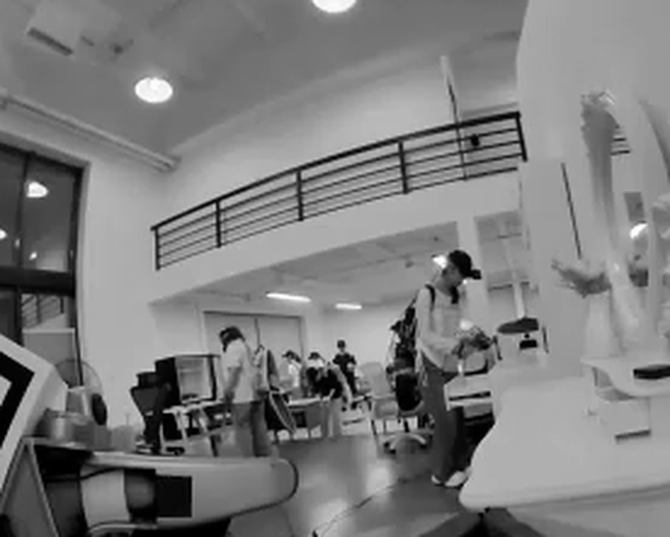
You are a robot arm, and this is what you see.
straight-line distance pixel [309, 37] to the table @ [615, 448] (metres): 5.8
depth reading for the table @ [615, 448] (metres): 0.4
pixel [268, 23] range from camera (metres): 4.9
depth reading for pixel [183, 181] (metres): 6.7
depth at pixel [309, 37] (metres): 5.0
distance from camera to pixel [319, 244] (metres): 5.0
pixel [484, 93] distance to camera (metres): 4.5
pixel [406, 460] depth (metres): 3.0
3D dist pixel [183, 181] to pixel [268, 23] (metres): 3.0
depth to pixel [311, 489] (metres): 2.8
